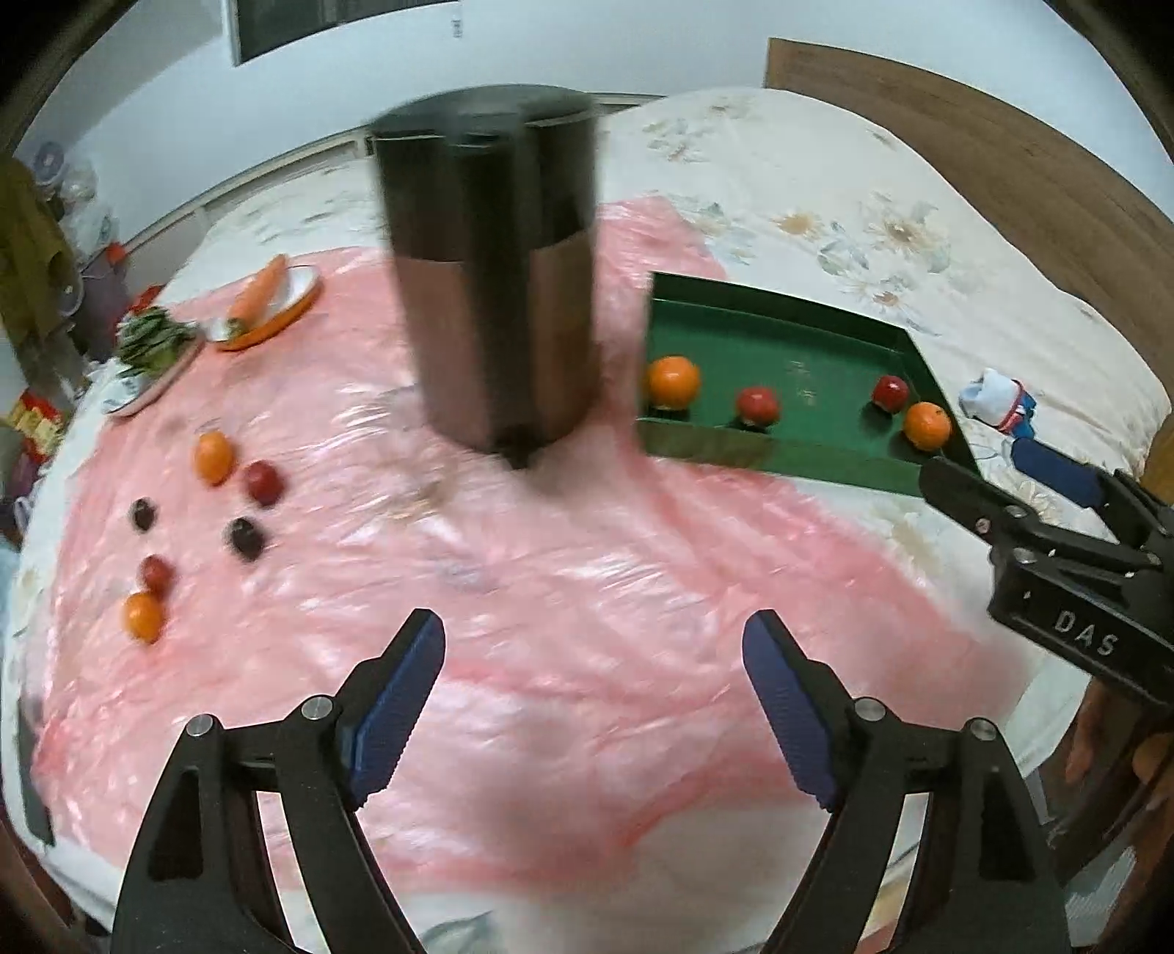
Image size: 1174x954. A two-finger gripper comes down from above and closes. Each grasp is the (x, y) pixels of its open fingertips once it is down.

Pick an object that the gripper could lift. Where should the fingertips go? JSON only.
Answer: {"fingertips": [[720, 403], [788, 431]]}

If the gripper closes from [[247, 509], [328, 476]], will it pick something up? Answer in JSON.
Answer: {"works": false, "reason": "slips"}

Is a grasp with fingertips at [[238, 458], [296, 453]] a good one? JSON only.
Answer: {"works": false, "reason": "misses"}

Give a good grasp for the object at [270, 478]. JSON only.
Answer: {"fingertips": [[238, 509], [288, 462]]}

